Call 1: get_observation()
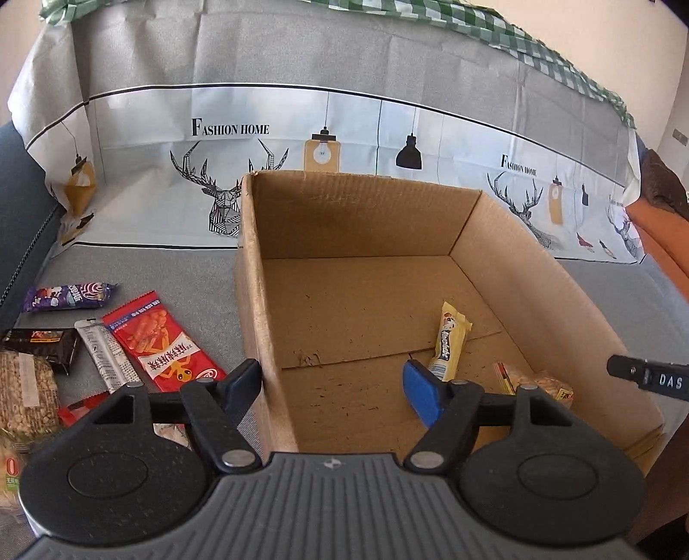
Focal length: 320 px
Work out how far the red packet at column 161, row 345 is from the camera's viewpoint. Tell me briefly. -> That's 25.3cm.
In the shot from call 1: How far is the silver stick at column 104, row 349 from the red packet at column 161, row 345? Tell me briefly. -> It's about 5.8cm.
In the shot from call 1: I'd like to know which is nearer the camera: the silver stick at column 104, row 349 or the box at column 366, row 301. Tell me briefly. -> The silver stick is closer to the camera.
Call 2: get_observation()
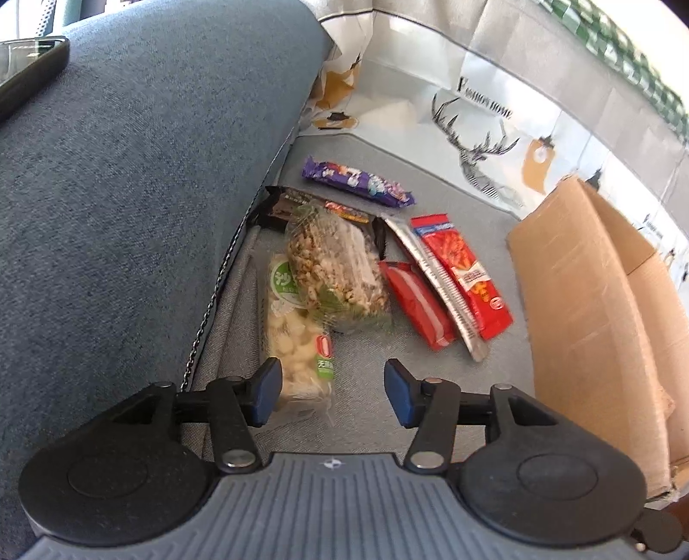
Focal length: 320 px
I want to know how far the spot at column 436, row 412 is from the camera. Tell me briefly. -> Depth: 8.2cm.
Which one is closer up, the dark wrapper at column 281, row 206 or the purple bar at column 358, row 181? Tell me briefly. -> The closer one is the dark wrapper.
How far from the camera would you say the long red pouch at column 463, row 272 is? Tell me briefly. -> Looks like 29.8cm.
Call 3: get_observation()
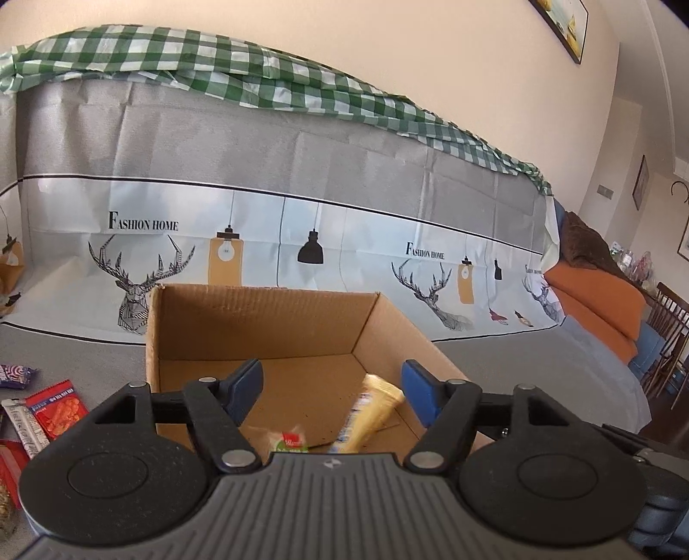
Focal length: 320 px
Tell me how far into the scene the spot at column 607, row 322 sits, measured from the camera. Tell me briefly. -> It's roughly 84.2cm from the lens.
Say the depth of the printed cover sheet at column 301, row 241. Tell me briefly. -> About 60.6cm from the camera.
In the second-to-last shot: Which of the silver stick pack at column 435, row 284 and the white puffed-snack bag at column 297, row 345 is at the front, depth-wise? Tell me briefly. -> Closer: the white puffed-snack bag
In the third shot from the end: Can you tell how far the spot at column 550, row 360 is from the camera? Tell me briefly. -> Close to 27.0cm.
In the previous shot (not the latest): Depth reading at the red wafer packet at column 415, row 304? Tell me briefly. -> Roughly 23.9cm.
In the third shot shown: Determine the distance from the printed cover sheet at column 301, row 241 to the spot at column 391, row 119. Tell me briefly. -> Estimated: 32.6cm.
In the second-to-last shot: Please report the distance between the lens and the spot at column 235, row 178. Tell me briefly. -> It's 14.7cm away.
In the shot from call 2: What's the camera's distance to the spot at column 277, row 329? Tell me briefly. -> About 18.9cm.
